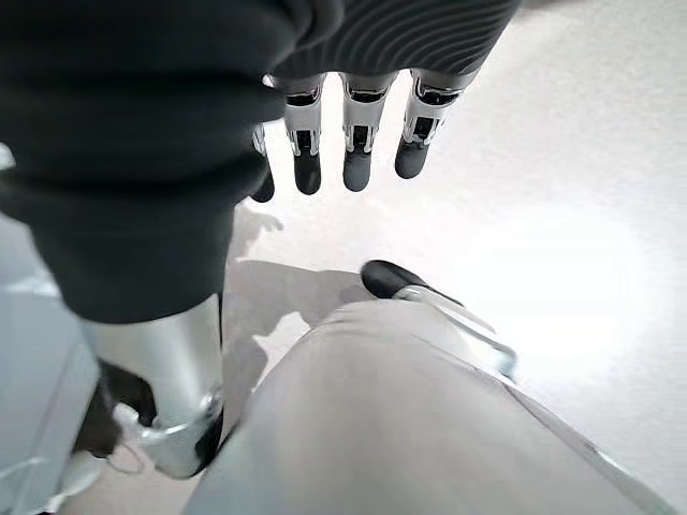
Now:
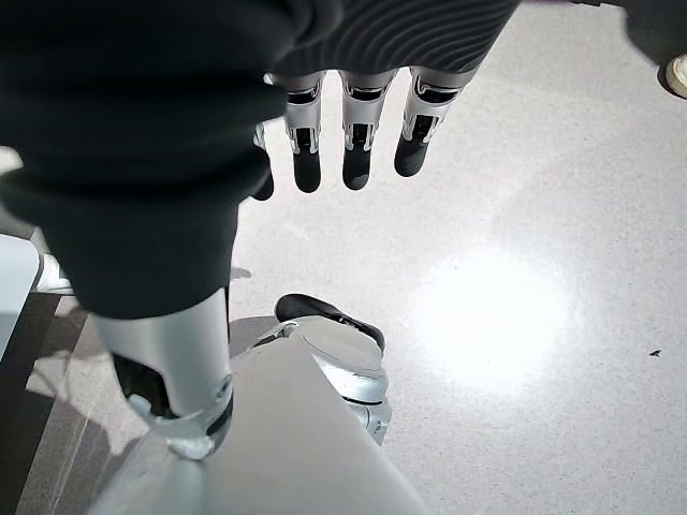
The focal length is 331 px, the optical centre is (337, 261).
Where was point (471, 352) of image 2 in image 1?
[556, 337]
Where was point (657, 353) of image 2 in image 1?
out of view
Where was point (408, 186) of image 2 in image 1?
[513, 155]
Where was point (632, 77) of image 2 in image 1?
out of view
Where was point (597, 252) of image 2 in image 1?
out of view
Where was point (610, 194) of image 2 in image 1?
out of view
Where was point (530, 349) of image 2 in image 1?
[622, 343]
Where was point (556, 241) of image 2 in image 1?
[678, 233]
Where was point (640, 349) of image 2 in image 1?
out of view
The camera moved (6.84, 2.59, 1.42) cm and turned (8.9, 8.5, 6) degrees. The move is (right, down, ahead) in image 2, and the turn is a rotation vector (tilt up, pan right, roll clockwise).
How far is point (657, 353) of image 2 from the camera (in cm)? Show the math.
Same point in image 1: out of view, so can't triangulate
Depth: about 55.6 cm
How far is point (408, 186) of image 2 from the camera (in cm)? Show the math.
Same point in image 1: (513, 155)
Lens distortion: small
With the camera's turn undone = (513, 155) rotated by (-8.9, -8.5, -6) degrees = (441, 201)
Shift in x = 441 - 408 = 33 px
Pixels from centre = 441 - 337 = 104 px
Depth = (focal length * move right - pixels from centre * move ahead) / shift = (331 * 6.84 - 104 * 1.42) / 33 = (2264.04 - 147.68) / 33 = 2116.36 / 33 = 64.1 cm
